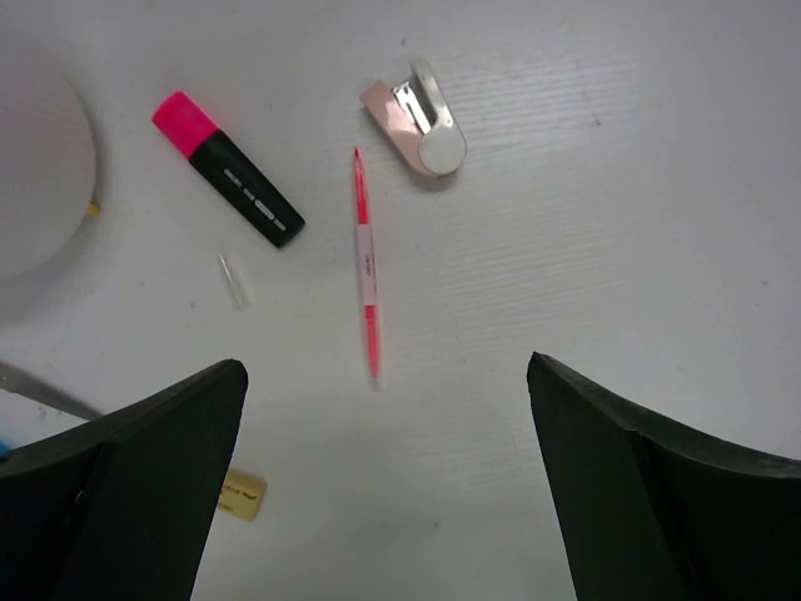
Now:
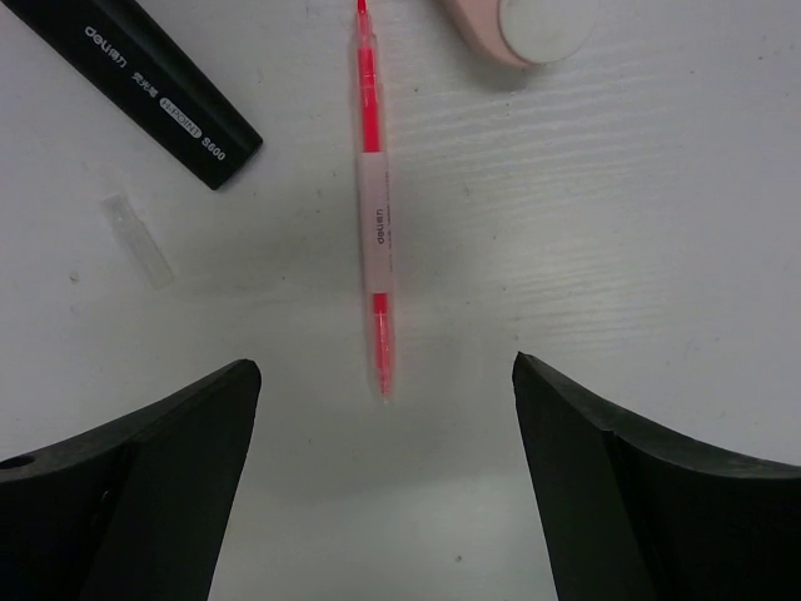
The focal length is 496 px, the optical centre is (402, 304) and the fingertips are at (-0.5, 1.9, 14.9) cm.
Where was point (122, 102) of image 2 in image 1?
[235, 203]
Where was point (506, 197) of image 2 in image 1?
[440, 249]
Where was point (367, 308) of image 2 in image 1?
[362, 316]
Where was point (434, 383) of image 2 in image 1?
[407, 368]
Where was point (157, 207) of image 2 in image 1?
[246, 260]
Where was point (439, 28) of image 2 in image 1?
[395, 162]
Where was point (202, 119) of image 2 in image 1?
[274, 209]
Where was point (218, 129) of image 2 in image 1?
[282, 214]
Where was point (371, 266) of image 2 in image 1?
[363, 289]
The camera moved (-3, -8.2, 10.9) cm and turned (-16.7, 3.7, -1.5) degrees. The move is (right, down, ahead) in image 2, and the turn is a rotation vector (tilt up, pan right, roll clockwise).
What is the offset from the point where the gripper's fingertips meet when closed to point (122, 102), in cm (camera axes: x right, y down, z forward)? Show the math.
In image 1: (235, 203)
Lens distortion: small
With the camera's turn undone = (235, 203) rotated by (16.7, -3.7, 1.5) degrees = (182, 27)
Parallax in y = 27 - 102 = -75 px
Pixels from centre = 27 - 304 = -277 px
Depth = (focal length × move down - pixels from centre × move ahead) / parallax = (496 × (-8.2) - (-277) × 10.9) / (-75) = (-4067.2 - (-3019.3)) / (-75) = -1047.9 / (-75) = 14.0 cm
Right of the camera = (x - centre x) × depth / focal length = (122 - 402) × 14.0 / 496 = -7.9 cm
Down from the camera = (y - centre y) × depth / focal length = (102 - 304) × 14.0 / 496 = -5.7 cm
Offset = (right, down, depth) - fingertips = (-7.9, -5.7, 14.0) - (-0.5, 1.9, 14.9) = (-7.4, -7.6, -0.9) cm
Would the fingertips close on that exact spot? no
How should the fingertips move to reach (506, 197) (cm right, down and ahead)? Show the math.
In image 1: (440, 249)
Lens distortion: small
With the camera's turn undone = (440, 249) rotated by (16.7, -3.7, 1.5) degrees = (413, 94)
Parallax in y = 94 - 197 = -103 px
Pixels from centre = 94 - 304 = -210 px
Depth = (focal length × move down - pixels from centre × move ahead) / parallax = (496 × (-8.2) - (-210) × 10.9) / (-103) = (-4067.2 - (-2289)) / (-103) = -1778.2 / (-103) = 17.3 cm
Right of the camera = (x - centre x) × depth / focal length = (506 - 402) × 17.3 / 496 = 3.6 cm
Down from the camera = (y - centre y) × depth / focal length = (197 - 304) × 17.3 / 496 = -3.7 cm
Offset = (right, down, depth) - fingertips = (3.6, -3.7, 17.3) - (-0.5, 1.9, 14.9) = (4.1, -5.6, 2.4) cm
Would the fingertips close on that exact spot? no
